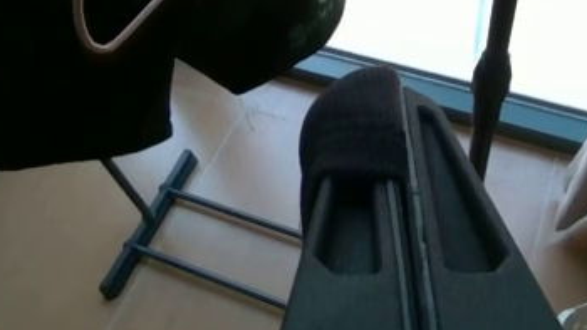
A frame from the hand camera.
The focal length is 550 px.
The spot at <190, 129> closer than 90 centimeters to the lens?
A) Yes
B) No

B

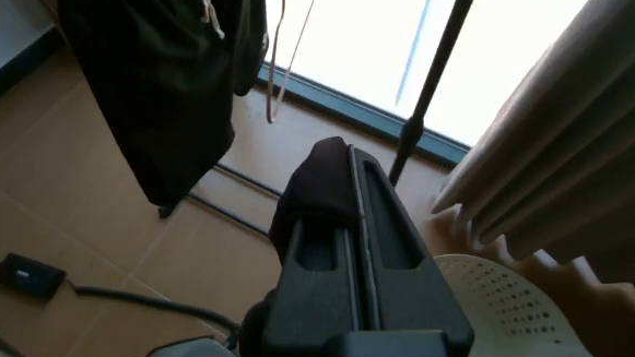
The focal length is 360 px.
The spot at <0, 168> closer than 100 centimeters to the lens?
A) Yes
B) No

B

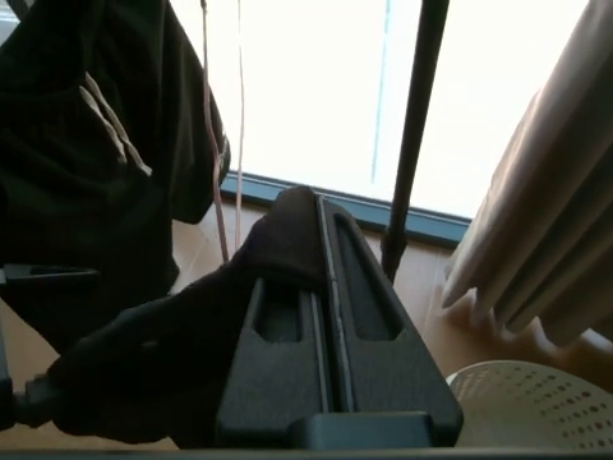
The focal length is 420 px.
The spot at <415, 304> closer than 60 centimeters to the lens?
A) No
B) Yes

A

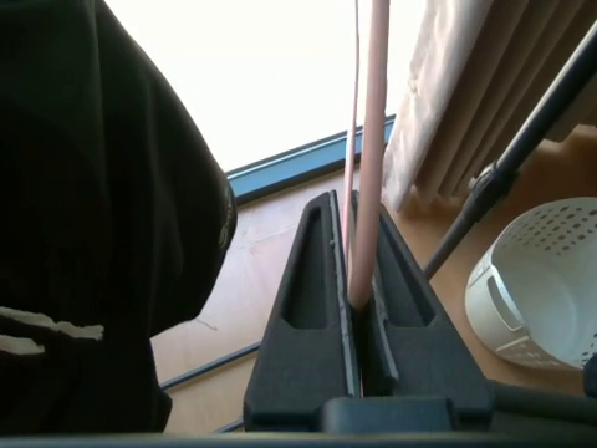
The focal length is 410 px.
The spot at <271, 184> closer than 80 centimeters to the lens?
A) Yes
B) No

B

